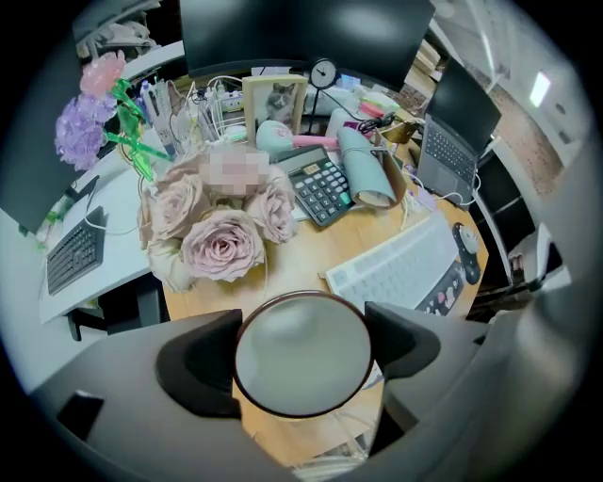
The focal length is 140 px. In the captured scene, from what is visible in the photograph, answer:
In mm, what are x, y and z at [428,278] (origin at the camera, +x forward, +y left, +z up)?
(217, -251, -79)

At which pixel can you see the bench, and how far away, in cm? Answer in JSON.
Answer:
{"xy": [292, 267], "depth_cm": 21.4}

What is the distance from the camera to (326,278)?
0.191 m

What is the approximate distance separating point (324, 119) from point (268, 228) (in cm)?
36.6

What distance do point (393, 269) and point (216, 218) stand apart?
0.255 metres

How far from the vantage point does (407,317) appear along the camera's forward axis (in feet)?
0.215

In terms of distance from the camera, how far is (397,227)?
0.902 feet

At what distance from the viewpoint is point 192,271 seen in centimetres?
8.6

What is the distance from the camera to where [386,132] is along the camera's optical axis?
41.5cm

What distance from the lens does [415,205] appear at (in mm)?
293

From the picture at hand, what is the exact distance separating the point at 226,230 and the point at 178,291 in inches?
2.74

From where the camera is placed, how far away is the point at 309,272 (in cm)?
21.5

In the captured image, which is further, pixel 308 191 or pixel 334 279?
pixel 308 191

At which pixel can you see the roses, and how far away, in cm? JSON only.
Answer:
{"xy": [221, 239], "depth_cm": 9.2}

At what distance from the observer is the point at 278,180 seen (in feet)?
0.409

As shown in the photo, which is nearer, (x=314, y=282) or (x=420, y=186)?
(x=314, y=282)

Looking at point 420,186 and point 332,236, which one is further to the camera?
point 420,186

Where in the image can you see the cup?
(302, 354)

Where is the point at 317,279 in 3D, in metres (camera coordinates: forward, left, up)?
(0.213, -0.025, -0.063)

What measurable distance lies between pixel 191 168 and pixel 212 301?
0.176 m
